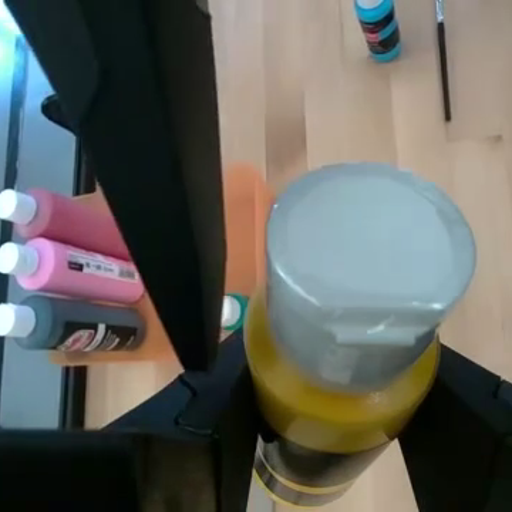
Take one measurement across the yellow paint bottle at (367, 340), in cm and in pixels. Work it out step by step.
Real span: about 3.3 cm
Endpoints: (247, 314), (439, 356)
Span in the image = sqrt((439 - 247)^2 + (356 - 314)^2) = 197 px
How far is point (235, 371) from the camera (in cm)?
7.7
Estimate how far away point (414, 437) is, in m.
0.085
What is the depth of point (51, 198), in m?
0.437
